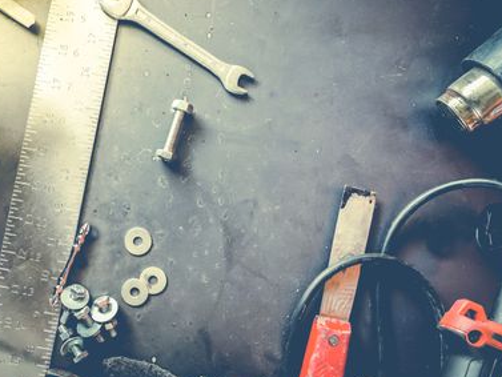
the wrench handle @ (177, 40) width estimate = 0.011 meters.
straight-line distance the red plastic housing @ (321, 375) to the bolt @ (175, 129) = 0.203 meters.
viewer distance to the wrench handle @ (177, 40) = 0.412 meters.
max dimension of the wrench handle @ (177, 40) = 0.087 meters.
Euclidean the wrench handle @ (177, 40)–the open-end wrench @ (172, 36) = 0.005 meters.
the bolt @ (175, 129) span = 0.049 meters.
